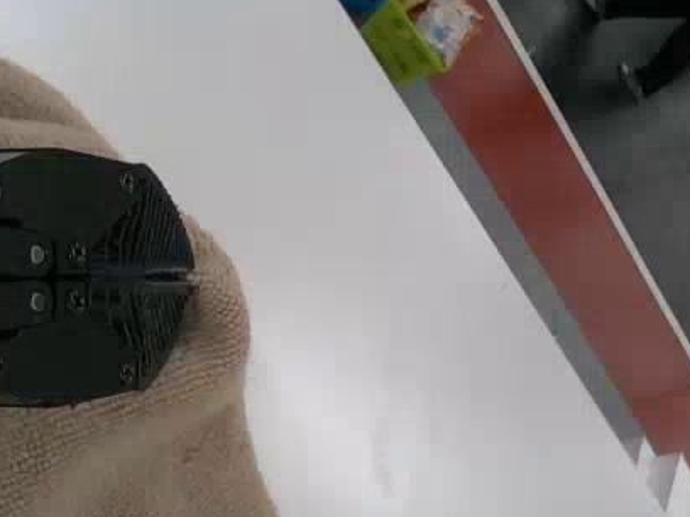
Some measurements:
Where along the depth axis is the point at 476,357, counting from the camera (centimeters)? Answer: 42.6 cm
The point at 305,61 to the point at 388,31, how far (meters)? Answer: 1.563 m
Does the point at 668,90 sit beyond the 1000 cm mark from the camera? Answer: Nope
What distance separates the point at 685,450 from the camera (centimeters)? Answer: 275.7 cm
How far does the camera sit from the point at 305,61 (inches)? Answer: 15.7 in
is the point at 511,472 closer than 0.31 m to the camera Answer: Nope
